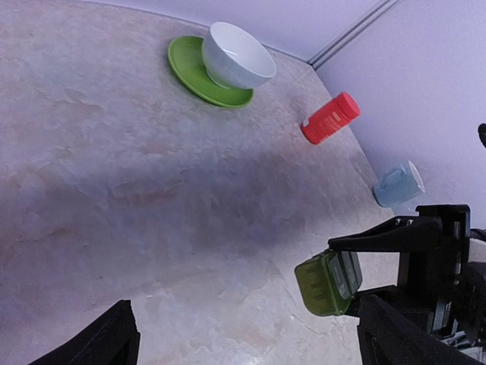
Prompt: how much distance between gripper fingers and the red bottle
(in centimetres)
Response: The straight-line distance between the gripper tips and the red bottle is 41.4 cm.

Prompt: What horizontal-and-vertical displacement aligns the gripper with the green plate at <186, 62>, in centimetres?
Response: To face the green plate at <186, 62> head-on, the hand should translate 8.3 cm left and 8.6 cm up.

Prompt: Along the tool's pointing axis, how far past the tip is the green plate at <186, 62>, in centimetres?
Response: Along where the gripper points, the separation between its tips and the green plate at <186, 62> is 33.6 cm.

